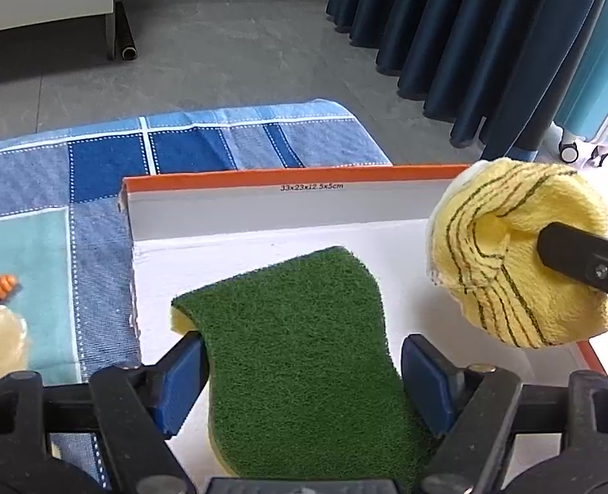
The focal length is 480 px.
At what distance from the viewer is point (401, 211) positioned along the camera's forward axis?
0.322 m

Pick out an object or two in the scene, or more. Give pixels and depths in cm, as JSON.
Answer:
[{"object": "worktop", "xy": [192, 155], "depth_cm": 34.9}, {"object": "orange-rimmed white box", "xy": [244, 216], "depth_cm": 28.9}, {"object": "green-topped yellow scouring sponge", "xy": [302, 362], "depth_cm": 14.1}, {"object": "bunched yellow striped cloth", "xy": [509, 255], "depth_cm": 18.4}]

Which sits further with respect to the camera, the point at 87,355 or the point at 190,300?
the point at 87,355

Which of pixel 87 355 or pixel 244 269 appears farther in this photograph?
pixel 244 269

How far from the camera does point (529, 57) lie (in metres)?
0.841

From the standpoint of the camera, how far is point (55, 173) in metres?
0.314

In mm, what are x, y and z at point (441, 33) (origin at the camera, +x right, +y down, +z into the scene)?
(337, -523, 1072)

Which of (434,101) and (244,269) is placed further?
(434,101)

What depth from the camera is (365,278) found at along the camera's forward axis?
0.524 ft

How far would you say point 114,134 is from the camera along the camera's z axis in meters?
0.347

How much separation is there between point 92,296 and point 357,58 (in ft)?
4.168

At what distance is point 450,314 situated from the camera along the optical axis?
11.33 inches

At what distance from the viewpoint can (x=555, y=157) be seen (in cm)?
118.6

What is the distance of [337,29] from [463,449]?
157.2 centimetres

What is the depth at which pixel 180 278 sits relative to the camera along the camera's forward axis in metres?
0.270

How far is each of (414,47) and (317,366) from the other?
116.0 cm

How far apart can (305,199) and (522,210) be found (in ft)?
0.480

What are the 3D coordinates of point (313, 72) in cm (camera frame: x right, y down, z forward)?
(2.6, -47.1, 125.2)
